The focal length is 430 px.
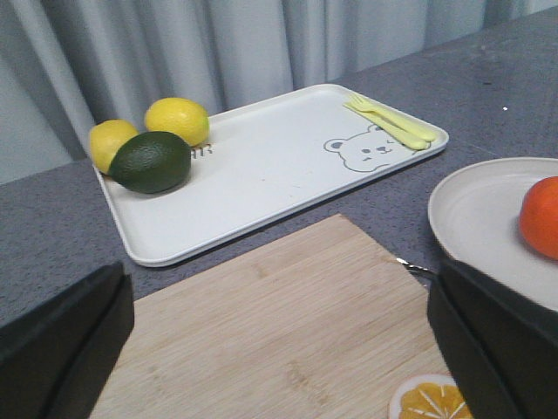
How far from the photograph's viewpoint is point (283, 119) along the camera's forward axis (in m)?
0.61

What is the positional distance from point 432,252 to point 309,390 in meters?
0.16

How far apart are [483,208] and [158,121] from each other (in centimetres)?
37.2

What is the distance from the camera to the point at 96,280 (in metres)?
0.09

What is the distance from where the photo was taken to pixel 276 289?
32.0 centimetres

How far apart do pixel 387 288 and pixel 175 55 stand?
1.456ft

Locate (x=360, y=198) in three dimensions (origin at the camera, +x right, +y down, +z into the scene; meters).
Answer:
(0.082, 0.009, 0.433)

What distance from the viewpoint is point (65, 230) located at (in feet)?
1.44

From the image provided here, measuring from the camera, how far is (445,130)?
535 millimetres

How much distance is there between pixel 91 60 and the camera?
56.3cm

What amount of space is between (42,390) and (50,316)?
0.01 meters

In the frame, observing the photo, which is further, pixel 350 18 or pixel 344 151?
pixel 350 18

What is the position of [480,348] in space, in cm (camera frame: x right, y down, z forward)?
(3.7, 2.9, 8.0)

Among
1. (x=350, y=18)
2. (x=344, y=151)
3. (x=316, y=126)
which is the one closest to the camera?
(x=344, y=151)

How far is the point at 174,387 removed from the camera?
10.32 inches

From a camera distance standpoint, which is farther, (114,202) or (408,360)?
(114,202)

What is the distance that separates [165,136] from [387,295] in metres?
0.28

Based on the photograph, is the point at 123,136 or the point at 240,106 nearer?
the point at 123,136

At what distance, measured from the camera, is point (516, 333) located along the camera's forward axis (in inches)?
2.76

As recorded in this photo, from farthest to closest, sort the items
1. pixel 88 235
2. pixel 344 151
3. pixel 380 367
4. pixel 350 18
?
pixel 350 18
pixel 344 151
pixel 88 235
pixel 380 367

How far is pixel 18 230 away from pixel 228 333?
29.0cm

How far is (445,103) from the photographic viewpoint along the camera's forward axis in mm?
602

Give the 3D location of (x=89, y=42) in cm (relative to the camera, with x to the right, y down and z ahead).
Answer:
(-24.2, -18.7, 54.8)
